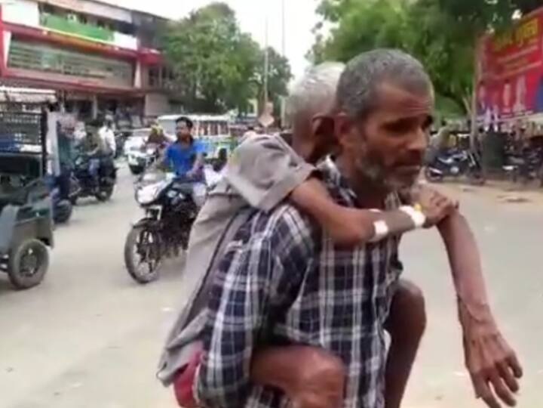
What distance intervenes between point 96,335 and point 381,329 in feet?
15.8

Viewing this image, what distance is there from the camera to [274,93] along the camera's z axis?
186 ft

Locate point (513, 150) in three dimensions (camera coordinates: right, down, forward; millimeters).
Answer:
(5718, -1254, 23875)

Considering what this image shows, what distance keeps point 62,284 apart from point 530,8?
17180 millimetres

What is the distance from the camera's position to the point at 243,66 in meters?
53.2

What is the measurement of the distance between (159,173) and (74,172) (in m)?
6.46

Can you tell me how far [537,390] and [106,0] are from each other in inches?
1937

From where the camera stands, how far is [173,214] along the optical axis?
8.90 m

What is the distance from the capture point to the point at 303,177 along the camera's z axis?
170 cm

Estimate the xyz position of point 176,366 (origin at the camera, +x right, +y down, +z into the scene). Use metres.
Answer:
(-0.16, 0.28, 1.75)

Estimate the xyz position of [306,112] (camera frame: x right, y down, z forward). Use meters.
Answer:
(0.07, -0.17, 1.94)

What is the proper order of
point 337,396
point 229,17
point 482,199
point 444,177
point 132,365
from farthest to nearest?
point 229,17
point 444,177
point 482,199
point 132,365
point 337,396

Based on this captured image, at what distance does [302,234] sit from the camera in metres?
1.63

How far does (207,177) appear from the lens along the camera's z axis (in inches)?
355

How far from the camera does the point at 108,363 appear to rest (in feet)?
18.5

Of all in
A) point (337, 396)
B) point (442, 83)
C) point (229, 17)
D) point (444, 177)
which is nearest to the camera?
point (337, 396)

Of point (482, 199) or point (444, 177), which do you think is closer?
point (482, 199)

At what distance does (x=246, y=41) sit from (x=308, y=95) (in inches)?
2090

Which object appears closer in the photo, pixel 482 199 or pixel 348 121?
pixel 348 121

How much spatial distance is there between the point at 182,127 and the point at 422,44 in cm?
2126

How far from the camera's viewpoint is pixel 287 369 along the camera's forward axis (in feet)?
5.36

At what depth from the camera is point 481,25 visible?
76.0 feet
